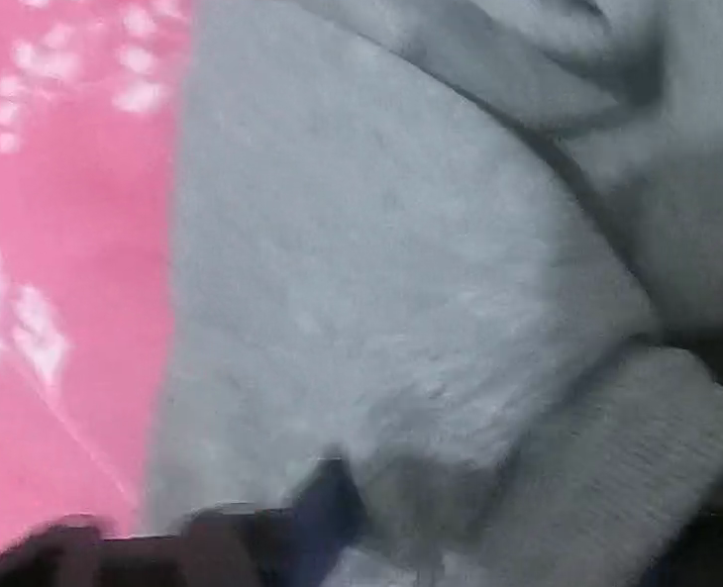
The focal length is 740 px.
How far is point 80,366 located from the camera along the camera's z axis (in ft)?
0.98

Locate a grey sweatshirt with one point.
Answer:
(674, 66)

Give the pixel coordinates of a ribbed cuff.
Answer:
[656, 442]

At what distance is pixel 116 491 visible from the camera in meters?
0.29

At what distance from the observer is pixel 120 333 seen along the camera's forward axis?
0.29 meters

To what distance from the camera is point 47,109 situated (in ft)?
1.05

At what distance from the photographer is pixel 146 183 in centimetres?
28.6

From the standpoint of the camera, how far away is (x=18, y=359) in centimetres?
33.0

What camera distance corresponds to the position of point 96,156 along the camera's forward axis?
0.990ft
